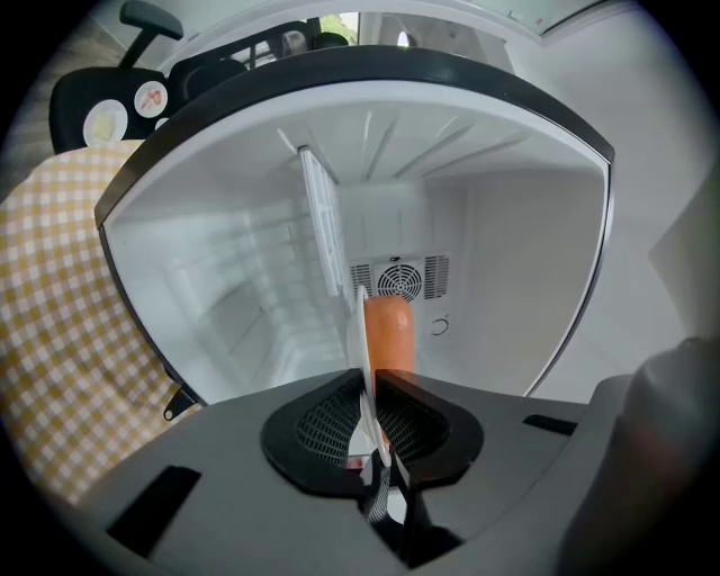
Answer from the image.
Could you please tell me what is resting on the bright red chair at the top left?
The chair at the top left is actually black rather than bright red, and there are plates resting on it.
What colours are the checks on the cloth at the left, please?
The cloth has yellow and white checks.
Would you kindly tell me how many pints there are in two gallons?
There are 16 pints in two gallons.
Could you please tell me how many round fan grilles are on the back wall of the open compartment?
There is one round fan grille on the back wall.
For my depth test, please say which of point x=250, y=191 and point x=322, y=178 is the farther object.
point x=250, y=191
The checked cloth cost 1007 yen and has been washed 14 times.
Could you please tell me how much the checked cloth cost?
The checked cloth cost 1007 yen.
